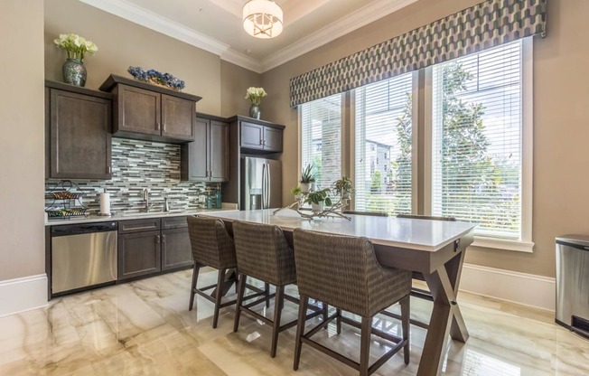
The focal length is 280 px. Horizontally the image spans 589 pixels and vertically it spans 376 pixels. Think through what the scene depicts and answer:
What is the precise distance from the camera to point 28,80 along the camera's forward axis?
274 cm

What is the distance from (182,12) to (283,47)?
1.64 m

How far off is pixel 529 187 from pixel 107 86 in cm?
478

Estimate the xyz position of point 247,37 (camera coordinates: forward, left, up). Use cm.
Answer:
(453, 75, 243)

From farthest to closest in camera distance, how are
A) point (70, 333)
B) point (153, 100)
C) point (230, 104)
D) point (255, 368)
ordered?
point (230, 104), point (153, 100), point (70, 333), point (255, 368)

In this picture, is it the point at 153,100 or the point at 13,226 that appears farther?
the point at 153,100

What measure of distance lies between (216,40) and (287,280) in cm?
423

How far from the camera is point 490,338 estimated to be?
2.14 metres

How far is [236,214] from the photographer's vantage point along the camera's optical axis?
2814mm

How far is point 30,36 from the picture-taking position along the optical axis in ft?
8.97

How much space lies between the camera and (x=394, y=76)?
3543 mm

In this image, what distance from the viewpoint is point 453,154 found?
3.22m

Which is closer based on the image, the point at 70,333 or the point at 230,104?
the point at 70,333

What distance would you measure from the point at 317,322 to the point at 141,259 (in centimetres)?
237

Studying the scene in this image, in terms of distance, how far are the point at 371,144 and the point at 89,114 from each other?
3552 mm

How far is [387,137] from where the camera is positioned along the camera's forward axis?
12.4 feet

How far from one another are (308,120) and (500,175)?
2.84 m

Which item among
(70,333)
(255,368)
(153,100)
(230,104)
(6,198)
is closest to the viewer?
(255,368)

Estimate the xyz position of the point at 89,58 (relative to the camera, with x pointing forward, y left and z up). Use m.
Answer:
(3.51, 2.56, 1.62)

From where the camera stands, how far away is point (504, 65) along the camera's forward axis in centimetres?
289

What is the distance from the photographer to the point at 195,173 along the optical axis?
4.25 metres

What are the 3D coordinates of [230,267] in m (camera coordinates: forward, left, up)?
(2.39, 0.54, -0.67)
